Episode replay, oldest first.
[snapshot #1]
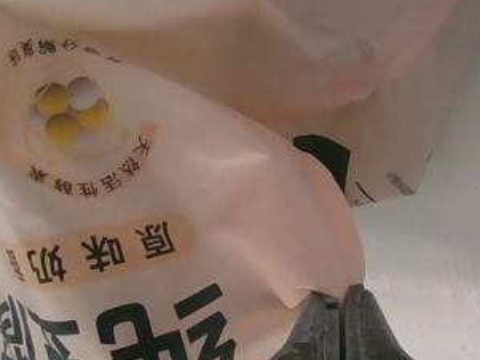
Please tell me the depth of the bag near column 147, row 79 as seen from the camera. 14.2 centimetres or so.
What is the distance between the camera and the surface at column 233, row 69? The surface at column 233, row 69 sits about 14.8 centimetres away.
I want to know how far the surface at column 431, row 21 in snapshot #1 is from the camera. The surface at column 431, row 21 in snapshot #1 sits about 16.3 centimetres away.
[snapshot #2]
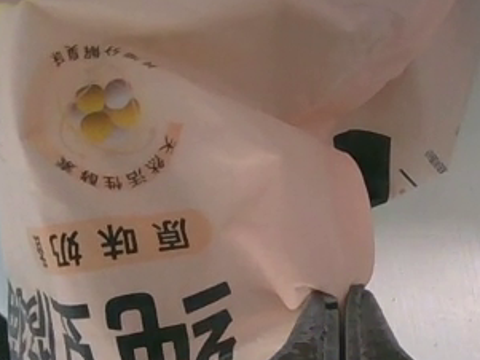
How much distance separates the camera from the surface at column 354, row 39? I'd estimate 14.9 centimetres.
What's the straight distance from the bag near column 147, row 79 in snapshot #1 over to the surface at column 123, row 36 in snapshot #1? Around 0.9 centimetres.
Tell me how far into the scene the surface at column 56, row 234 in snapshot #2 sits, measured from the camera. It's about 14.4 centimetres away.
